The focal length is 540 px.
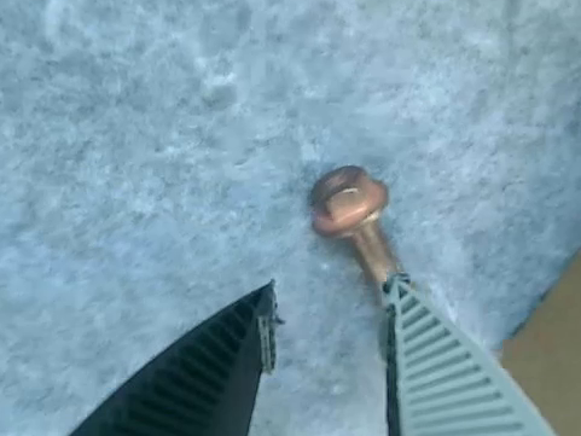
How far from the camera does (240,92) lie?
0.425ft

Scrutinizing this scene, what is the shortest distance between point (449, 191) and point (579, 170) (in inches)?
1.30

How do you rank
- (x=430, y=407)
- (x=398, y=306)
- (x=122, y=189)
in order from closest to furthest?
(x=430, y=407), (x=398, y=306), (x=122, y=189)

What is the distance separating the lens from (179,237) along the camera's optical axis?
14.2 cm

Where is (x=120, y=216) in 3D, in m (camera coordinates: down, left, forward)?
(0.000, 0.044, 0.140)

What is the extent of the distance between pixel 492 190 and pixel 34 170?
0.378ft

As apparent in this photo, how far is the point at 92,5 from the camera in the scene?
0.121 meters

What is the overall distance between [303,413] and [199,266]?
5.8 centimetres

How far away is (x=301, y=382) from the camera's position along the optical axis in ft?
0.527

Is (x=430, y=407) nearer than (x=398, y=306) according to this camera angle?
Yes

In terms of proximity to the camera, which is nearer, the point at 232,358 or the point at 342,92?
the point at 232,358

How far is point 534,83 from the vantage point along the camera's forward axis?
0.131m

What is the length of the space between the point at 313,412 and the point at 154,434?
8.6 cm

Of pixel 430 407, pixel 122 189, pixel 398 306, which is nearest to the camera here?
pixel 430 407

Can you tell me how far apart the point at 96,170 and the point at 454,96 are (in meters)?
0.090

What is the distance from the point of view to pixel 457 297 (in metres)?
0.152

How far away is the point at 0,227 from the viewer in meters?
0.140

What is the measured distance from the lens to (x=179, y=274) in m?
0.146

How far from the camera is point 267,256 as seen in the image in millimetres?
145

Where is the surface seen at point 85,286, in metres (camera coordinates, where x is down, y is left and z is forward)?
(0.019, 0.055, 0.147)

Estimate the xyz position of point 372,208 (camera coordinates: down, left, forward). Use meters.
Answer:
(-0.002, -0.019, 0.128)

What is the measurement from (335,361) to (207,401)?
0.069m
